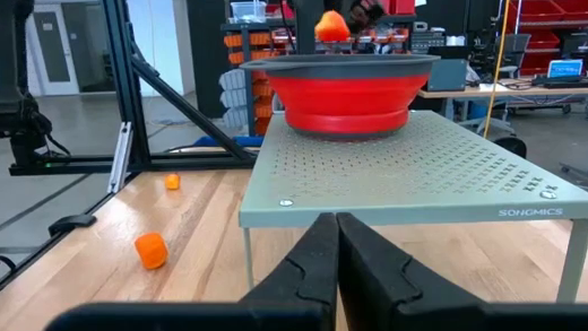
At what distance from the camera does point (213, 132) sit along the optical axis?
74.7cm

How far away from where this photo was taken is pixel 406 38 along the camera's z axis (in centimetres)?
223.8

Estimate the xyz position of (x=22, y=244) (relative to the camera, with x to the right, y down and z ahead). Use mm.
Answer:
(-1608, 468, 2147)

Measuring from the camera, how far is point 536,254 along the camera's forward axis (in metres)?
0.428

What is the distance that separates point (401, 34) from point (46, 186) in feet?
9.825

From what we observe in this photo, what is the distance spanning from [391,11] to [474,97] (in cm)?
71.2

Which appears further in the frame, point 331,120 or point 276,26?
point 276,26

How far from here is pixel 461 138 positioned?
1.199 ft

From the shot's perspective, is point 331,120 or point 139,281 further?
point 139,281

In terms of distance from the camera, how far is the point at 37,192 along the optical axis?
291.9 cm

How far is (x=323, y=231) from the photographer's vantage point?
0.090 m

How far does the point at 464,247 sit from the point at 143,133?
62.9 centimetres

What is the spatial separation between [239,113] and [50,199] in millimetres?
1573

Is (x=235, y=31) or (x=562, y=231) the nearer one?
(x=562, y=231)

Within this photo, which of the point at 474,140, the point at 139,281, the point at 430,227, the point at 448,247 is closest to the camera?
the point at 474,140

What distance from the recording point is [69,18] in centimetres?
480.2

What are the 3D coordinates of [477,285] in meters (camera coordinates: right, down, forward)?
(0.195, 0.127, 0.382)

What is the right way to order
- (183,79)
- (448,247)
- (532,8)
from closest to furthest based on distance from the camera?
1. (448,247)
2. (532,8)
3. (183,79)

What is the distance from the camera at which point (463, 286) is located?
38.1 centimetres

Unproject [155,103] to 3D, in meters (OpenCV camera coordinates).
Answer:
(-1.979, -0.889, 5.212)

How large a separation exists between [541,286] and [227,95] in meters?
2.632

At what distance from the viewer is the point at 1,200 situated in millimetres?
2790

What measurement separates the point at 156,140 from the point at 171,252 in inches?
143.81
